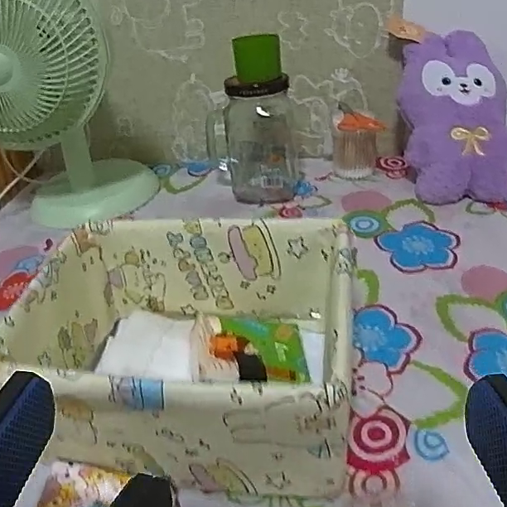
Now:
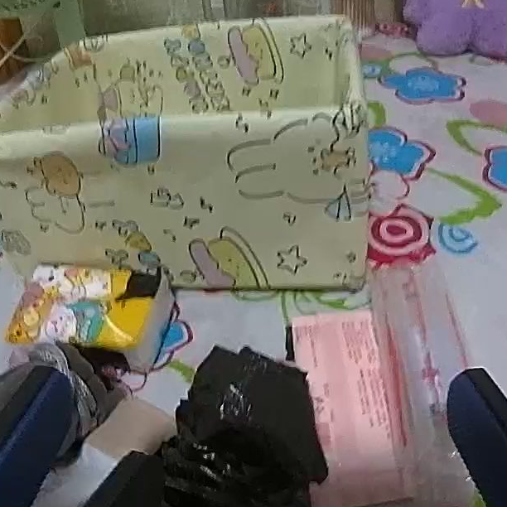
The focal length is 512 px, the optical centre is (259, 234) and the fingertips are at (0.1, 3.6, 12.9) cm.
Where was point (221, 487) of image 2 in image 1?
out of view
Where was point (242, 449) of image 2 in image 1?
out of view
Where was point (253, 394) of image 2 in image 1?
out of view
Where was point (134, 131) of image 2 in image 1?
[140, 390]
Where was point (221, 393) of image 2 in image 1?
out of view
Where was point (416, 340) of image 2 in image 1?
out of view
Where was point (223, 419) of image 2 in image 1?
out of view
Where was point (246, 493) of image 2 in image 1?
out of view
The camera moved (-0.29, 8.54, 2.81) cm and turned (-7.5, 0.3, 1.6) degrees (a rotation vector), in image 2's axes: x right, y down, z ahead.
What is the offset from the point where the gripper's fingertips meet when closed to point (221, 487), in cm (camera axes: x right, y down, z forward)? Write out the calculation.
Same point in image 1: out of view, so can't triangulate
Estimated depth ≈ 14.8 cm
Right of the camera ≈ -1.2 cm
Down from the camera ≈ 8.1 cm
From the fingertips = (right, down, depth) - fingertips = (-1.2, 8.1, 14.8) - (0.1, 3.6, 12.9) = (-1.3, 4.5, 1.9) cm
If I closed now, would that point be between the fingertips? no
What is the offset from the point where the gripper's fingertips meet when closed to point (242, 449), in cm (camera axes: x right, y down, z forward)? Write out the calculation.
Same point in image 1: out of view, so can't triangulate
Estimated depth ≈ 15.2 cm
Right of the camera ≈ -0.5 cm
Down from the camera ≈ 6.8 cm
From the fingertips = (right, down, depth) - fingertips = (-0.5, 6.8, 15.2) - (0.1, 3.6, 12.9) = (-0.6, 3.2, 2.3) cm
If I closed now, would that point be between the fingertips? no
